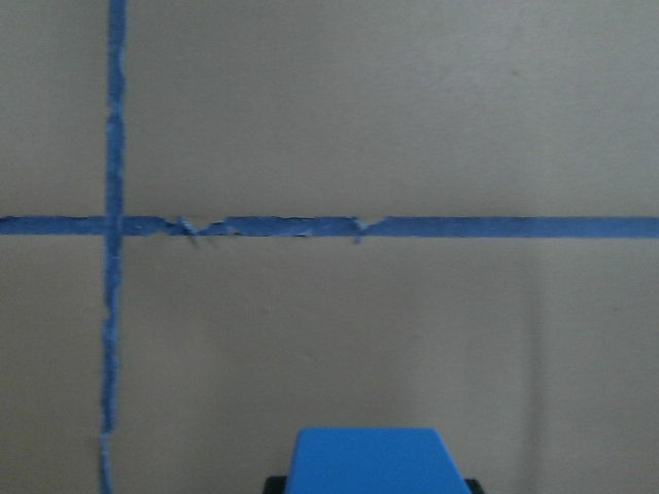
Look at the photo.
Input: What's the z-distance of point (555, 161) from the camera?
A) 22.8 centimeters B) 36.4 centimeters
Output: A)
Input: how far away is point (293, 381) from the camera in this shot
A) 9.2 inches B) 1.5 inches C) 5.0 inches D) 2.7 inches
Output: A)
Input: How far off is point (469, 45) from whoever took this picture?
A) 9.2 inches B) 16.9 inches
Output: A)
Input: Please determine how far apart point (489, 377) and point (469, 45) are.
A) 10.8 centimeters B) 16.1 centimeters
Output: B)
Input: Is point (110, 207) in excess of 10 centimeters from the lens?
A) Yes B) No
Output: A)
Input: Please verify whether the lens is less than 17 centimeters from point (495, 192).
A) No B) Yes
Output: A)
